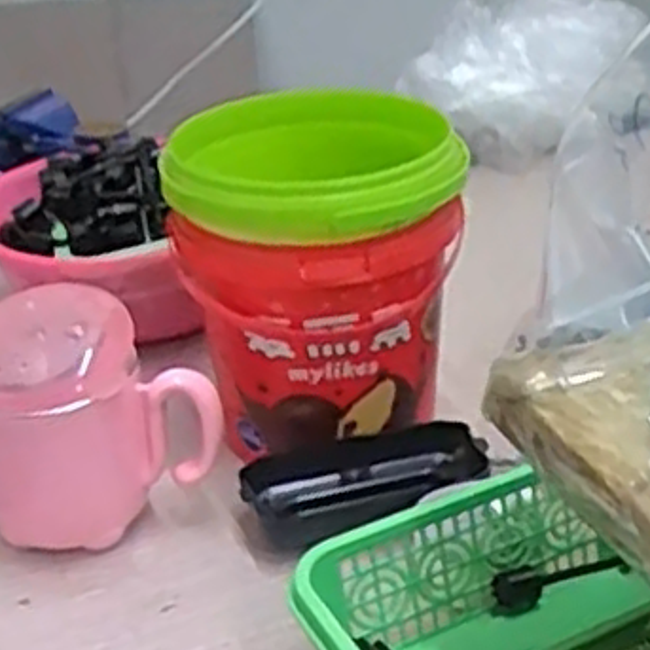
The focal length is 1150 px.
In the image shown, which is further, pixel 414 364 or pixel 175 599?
pixel 414 364

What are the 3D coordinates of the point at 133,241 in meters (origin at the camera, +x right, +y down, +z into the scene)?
(-0.106, -0.046, 0.646)

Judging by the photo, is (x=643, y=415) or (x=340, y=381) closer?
(x=643, y=415)

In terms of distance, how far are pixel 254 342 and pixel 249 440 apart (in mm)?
63

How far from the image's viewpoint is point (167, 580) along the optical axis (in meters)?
0.49

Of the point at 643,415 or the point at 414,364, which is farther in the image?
the point at 414,364

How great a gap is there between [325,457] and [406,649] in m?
0.12

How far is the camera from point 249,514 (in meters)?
0.52

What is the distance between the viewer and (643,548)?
29.0 cm

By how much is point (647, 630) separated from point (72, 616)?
240mm

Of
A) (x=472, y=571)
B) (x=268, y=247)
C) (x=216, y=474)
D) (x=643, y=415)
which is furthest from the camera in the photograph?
(x=216, y=474)

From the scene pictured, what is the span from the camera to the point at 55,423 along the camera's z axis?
473mm

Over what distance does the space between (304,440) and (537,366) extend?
0.20 meters

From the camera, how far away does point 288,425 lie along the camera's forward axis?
0.53 meters

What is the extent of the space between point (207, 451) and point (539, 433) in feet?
0.69

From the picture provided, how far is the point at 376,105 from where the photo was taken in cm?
57.8

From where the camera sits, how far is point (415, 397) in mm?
538

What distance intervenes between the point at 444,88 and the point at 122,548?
1.522ft

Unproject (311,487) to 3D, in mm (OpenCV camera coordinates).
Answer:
(-6, 76, 528)

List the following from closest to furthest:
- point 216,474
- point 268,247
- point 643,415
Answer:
1. point 643,415
2. point 268,247
3. point 216,474

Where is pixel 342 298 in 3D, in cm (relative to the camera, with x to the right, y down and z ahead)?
(0.7, -1.1, 49.3)

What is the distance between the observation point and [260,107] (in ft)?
1.84

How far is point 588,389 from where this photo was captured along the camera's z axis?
1.107ft
